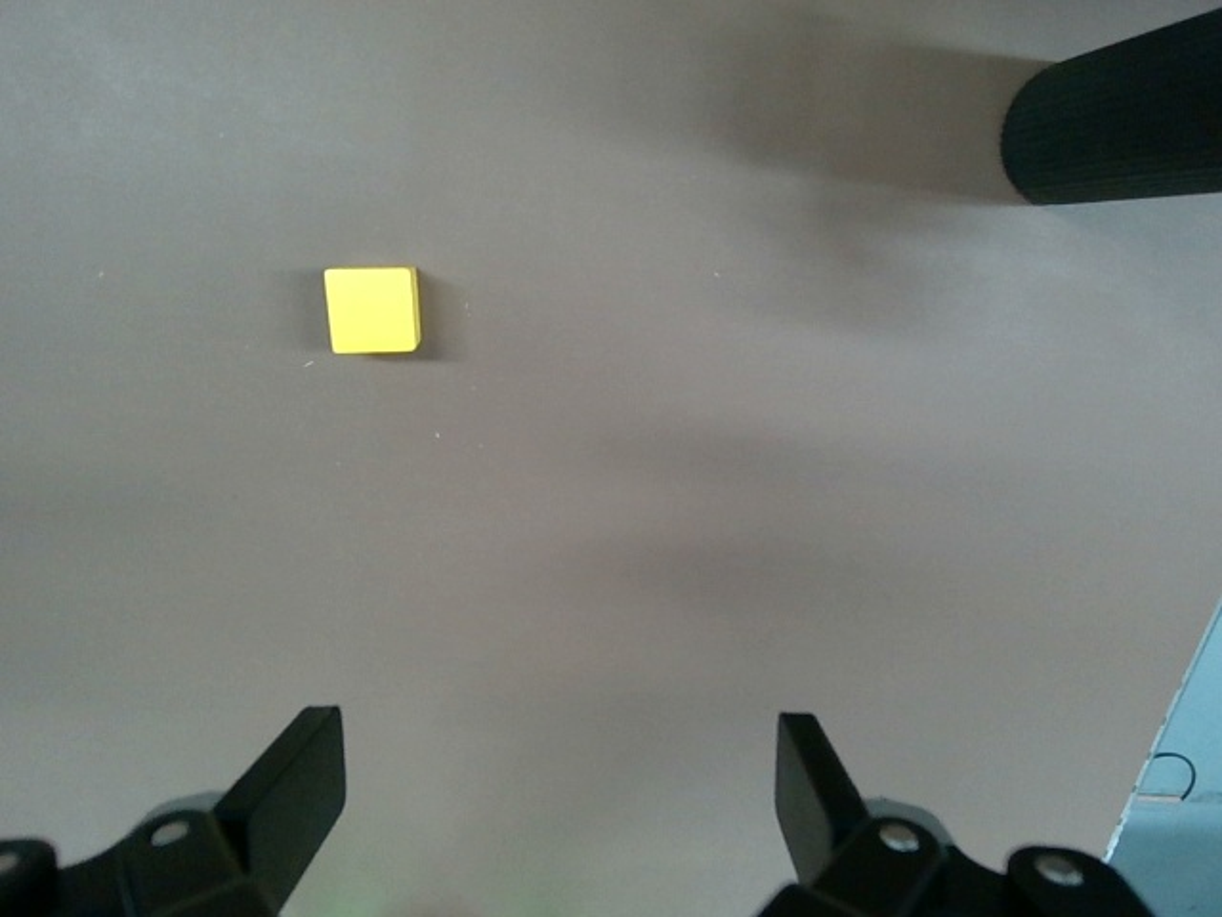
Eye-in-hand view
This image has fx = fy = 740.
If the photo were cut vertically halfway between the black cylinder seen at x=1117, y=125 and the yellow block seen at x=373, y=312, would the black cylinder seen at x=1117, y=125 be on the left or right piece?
right

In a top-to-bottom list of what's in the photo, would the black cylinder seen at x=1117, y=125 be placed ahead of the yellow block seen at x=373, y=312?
yes

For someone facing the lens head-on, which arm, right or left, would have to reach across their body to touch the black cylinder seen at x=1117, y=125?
right

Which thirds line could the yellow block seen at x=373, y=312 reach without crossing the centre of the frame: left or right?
left

